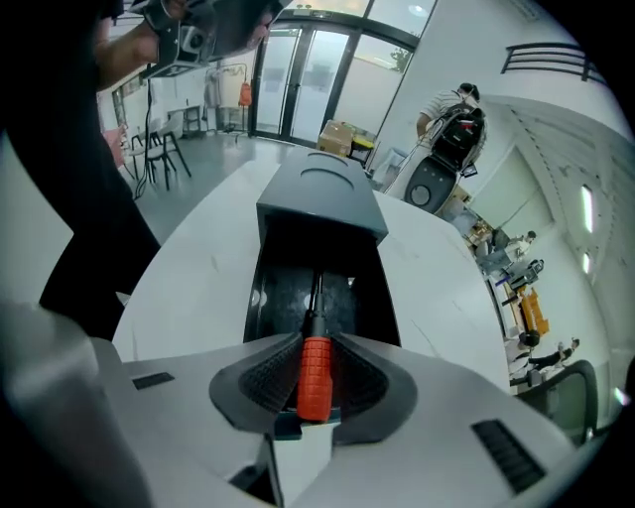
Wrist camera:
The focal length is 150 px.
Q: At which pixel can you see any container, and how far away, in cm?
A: (284,289), 17.1 cm
